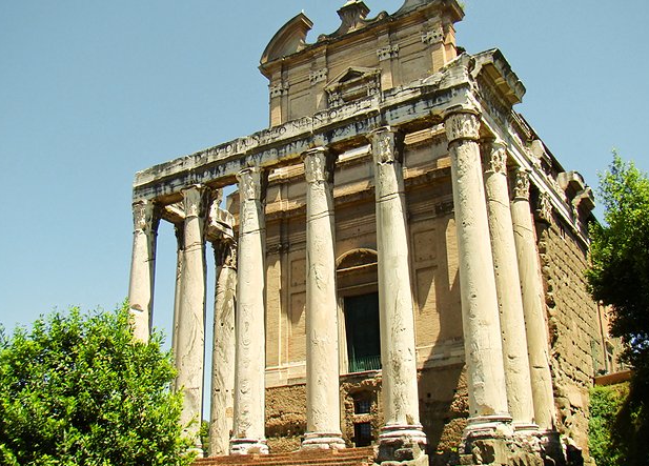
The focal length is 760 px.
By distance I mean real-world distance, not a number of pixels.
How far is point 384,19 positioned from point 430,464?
16.0 metres

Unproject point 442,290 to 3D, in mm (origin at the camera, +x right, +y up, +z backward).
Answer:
(3627, -1781, -23496)

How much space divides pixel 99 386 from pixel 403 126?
10394 mm

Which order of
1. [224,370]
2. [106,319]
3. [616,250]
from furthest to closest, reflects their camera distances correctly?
[224,370], [616,250], [106,319]

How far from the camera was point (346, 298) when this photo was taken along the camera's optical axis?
25.2 metres

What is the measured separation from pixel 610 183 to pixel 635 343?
4602 millimetres

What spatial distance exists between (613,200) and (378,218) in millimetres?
7224

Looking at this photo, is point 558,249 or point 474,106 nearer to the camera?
point 474,106

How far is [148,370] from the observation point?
16.5 m

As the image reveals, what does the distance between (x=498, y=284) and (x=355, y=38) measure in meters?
12.3

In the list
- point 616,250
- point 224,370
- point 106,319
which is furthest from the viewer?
point 224,370

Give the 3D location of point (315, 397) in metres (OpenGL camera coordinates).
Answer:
(-0.24, -4.13, -19.23)

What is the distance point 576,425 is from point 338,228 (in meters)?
9.80

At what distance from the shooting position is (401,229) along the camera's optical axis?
19442mm

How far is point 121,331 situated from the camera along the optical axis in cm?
1667

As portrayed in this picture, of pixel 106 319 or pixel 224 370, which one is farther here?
pixel 224 370

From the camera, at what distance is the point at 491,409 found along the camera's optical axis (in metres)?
16.9

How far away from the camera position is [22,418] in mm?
14588

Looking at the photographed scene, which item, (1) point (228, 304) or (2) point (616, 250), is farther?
(1) point (228, 304)

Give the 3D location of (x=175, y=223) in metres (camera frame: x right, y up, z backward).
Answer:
(-5.19, 0.33, -26.47)

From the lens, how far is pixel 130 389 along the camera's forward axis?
51.9 ft

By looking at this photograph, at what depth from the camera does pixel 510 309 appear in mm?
19688

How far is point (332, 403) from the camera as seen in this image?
1917 centimetres
